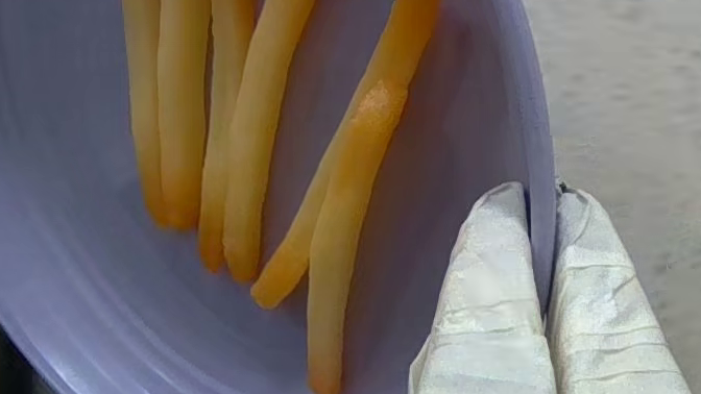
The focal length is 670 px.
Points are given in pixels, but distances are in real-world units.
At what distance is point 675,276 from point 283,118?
12.2 centimetres

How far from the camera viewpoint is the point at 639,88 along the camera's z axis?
0.184m

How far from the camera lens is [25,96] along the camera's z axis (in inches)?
8.88

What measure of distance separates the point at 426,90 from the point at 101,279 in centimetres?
13.0

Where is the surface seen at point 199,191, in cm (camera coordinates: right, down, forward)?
(-4.2, -0.1, 20.1)

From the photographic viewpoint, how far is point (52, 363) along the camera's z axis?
0.718 ft

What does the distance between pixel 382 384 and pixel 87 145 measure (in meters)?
0.118

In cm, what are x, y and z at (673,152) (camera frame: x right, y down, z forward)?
(9.3, -1.3, 18.2)

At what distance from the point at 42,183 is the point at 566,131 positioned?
0.539ft

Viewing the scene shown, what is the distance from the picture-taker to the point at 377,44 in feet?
0.525

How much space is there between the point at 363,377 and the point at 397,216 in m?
0.050

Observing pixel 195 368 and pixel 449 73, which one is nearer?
pixel 449 73

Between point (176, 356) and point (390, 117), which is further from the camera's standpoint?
point (176, 356)

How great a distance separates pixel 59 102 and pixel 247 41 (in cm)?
7.4

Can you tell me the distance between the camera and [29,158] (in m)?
0.230

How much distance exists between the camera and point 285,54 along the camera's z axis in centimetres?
17.2

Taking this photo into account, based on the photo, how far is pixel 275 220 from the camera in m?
0.193

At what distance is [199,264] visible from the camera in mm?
211

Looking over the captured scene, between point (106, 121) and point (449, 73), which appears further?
point (106, 121)

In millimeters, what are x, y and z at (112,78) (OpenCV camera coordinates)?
(-68, -34, 214)

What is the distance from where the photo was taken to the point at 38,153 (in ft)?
0.752
